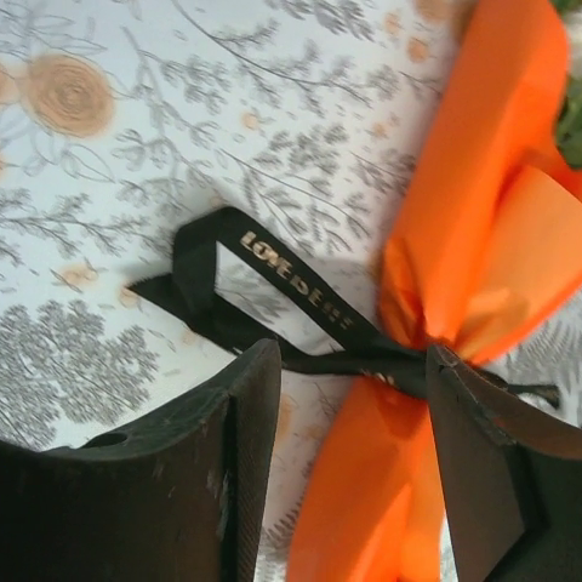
Query: If the two vertical halves of the frame changed places, would the part of the orange paper seen at (502, 229) be found to the left of the centre line? Answer in JSON.
Result: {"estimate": "yes"}
Query: Would the centre of the photo get closer to the orange paper seen at (502, 229) if the orange paper seen at (502, 229) were nudged slightly leftward? Answer in JSON.
Result: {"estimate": "yes"}
